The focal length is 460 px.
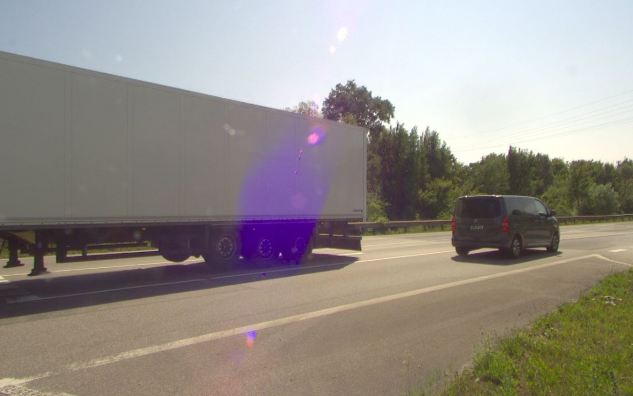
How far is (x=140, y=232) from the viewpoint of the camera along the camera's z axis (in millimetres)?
9660

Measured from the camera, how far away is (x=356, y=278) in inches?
403

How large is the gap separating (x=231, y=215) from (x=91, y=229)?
3171 mm

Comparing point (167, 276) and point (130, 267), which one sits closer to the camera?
point (167, 276)

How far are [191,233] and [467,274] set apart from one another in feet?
21.5

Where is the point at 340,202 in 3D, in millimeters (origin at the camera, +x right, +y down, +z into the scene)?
(686, 129, 13952)

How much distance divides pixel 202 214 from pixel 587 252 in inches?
551

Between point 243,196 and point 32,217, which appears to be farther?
point 243,196

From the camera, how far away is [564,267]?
42.0 ft

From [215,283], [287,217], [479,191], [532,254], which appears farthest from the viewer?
[479,191]

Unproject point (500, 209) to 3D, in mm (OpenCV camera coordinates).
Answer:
(5394, 329, 14054)

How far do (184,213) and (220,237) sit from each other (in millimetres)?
1135

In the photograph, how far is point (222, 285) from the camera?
901 cm

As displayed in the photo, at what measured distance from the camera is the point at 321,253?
52.8ft

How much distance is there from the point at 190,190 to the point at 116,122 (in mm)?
2098

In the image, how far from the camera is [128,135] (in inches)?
353

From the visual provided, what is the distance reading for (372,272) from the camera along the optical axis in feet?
37.1

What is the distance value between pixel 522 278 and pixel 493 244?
3.40m

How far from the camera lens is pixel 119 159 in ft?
28.9

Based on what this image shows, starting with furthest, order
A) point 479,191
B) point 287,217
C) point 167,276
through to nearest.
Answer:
point 479,191, point 287,217, point 167,276

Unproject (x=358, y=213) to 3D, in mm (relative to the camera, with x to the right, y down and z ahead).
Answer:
(1281, 460, 14615)

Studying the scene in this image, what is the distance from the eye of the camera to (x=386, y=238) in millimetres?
23344

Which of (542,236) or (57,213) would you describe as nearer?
(57,213)
